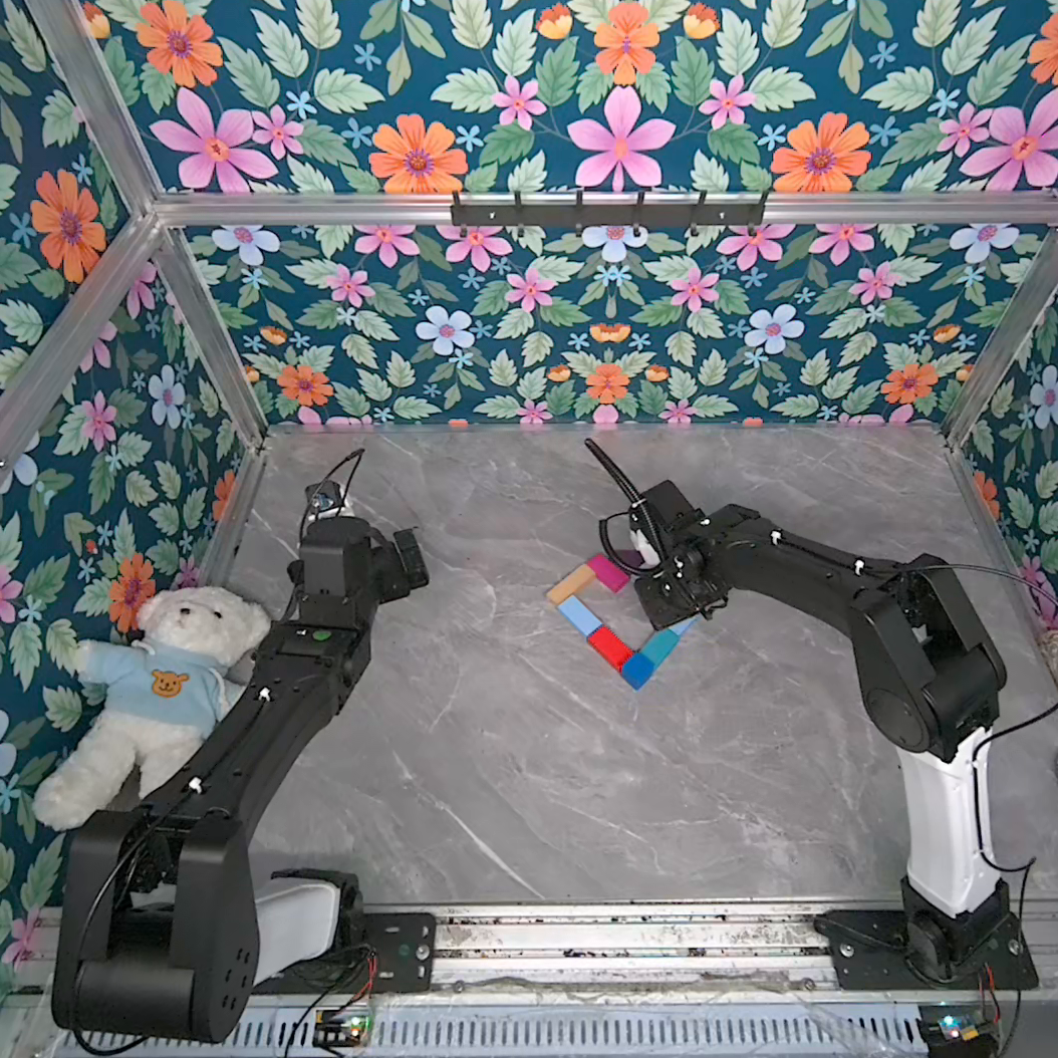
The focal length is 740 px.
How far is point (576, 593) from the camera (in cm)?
101.2
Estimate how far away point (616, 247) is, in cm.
101.2
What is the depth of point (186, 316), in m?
1.055
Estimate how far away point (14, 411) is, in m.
0.706
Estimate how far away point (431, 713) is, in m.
0.922
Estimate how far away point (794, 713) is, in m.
0.921
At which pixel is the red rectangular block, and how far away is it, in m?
(607, 644), 0.979 m
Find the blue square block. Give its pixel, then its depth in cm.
(637, 668), 94.6 cm
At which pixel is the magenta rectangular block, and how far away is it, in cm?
(605, 570), 102.9 cm
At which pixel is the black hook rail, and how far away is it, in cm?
(469, 207), 93.5 cm
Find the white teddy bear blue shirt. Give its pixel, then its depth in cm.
(158, 687), 84.9 cm
